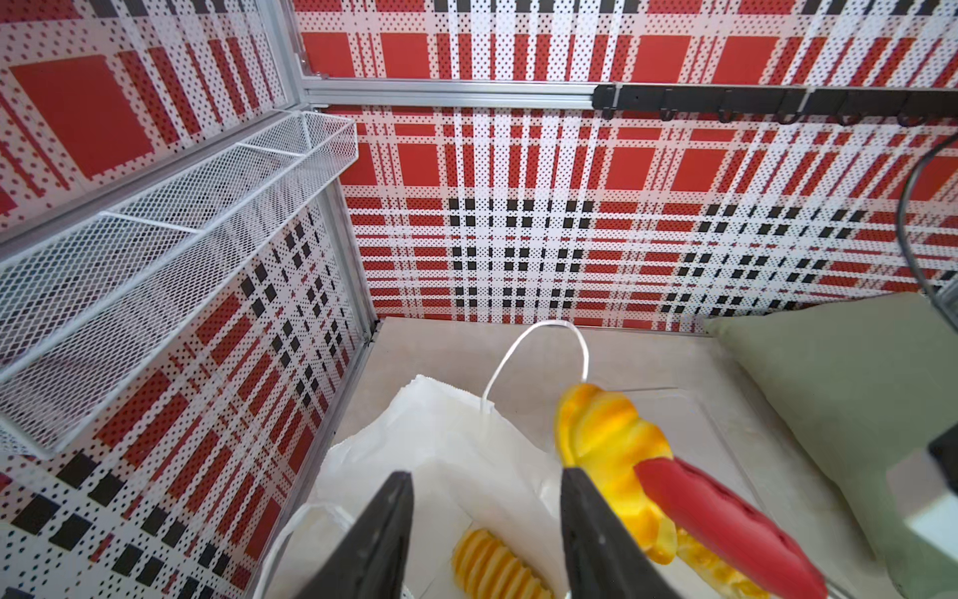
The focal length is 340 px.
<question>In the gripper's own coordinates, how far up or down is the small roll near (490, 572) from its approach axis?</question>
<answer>Go 37.1 cm down.</answer>
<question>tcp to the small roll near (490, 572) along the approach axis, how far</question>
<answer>Around 15.6 cm to go.</answer>
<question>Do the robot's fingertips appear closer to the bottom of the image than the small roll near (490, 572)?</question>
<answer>No.</answer>
